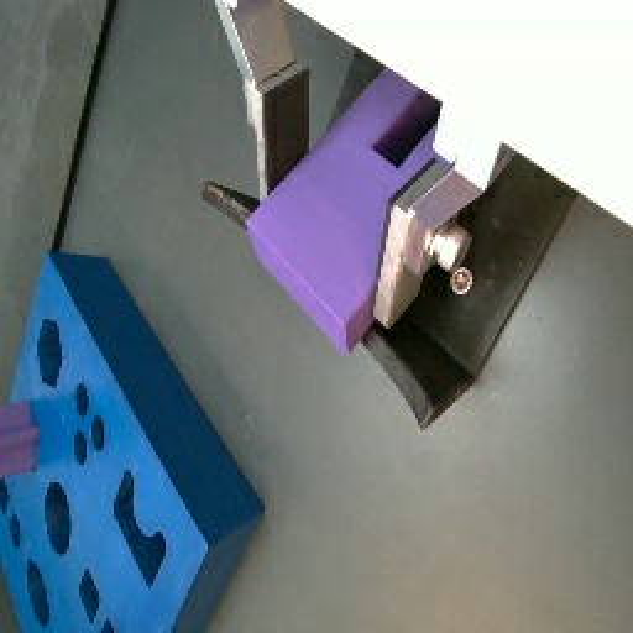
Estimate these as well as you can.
Prompt: Identify whichever of point 127,490 and point 142,320 lies farther from the camera.
Response: Point 142,320.

Prompt: Give the 3D distance separating point 142,320 and point 560,201.
Response: 0.289 metres.

Prompt: In this image, is point 117,572 over 0.1 metres away from the camera? Reply YES or NO.
Response: YES.

Prompt: Find the depth of point 456,567.
Response: 0.188 metres.

Prompt: distance from camera to point 233,362?
Response: 0.265 metres.

Prompt: Need depth of point 253,169 from the camera.
Response: 0.254 metres.

